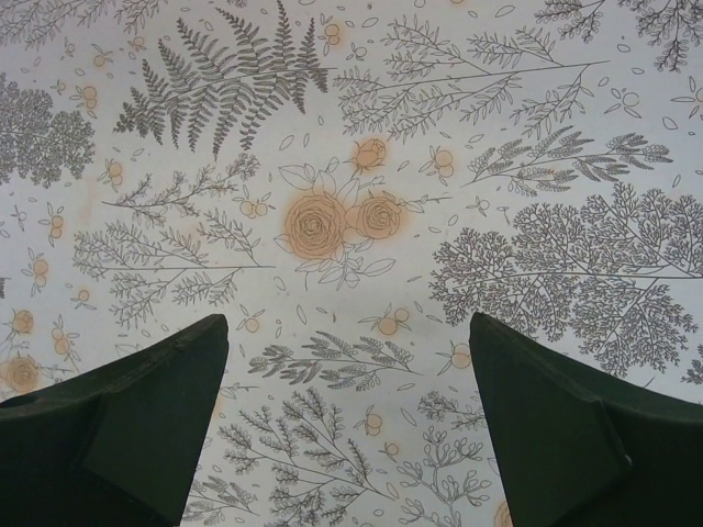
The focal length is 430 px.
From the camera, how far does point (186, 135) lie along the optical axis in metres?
0.29

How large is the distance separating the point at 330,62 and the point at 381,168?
7.6cm

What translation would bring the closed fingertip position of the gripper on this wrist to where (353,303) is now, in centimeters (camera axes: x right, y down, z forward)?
(0.2, 0.3, 12.0)

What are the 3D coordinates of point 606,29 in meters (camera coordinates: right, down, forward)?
(0.143, -0.134, 0.239)

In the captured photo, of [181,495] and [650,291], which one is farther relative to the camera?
[650,291]

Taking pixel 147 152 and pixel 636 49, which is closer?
pixel 636 49

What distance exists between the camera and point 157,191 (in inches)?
11.67

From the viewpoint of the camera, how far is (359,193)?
0.880 feet

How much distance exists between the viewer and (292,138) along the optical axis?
0.28m

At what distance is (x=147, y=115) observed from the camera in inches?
11.73

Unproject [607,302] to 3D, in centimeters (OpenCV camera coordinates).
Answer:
(14.4, 1.9, 24.0)

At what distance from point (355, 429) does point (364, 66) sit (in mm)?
227

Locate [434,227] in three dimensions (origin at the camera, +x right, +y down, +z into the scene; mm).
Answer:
(50, -24, 259)

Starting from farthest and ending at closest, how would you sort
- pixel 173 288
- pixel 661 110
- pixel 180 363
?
pixel 173 288, pixel 661 110, pixel 180 363

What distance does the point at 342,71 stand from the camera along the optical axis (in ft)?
0.89

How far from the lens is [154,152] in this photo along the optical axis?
11.69 inches

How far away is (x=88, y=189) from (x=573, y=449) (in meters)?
0.34

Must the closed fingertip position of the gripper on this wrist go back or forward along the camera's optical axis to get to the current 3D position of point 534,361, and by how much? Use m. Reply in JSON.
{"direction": "back", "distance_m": 0.051}

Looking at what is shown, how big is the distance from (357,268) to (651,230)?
16.7cm

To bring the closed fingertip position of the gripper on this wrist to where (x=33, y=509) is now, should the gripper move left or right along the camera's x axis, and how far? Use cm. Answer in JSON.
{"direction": "left", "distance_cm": 4.6}

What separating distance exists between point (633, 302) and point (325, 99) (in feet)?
0.71

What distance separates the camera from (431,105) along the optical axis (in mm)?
259

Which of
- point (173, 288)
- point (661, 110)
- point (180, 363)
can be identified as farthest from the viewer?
point (173, 288)

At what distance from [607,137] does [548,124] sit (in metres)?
0.03

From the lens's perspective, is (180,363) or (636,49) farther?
(636,49)

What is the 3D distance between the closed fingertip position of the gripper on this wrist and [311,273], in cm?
12.9

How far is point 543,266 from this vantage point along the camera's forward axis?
247 mm
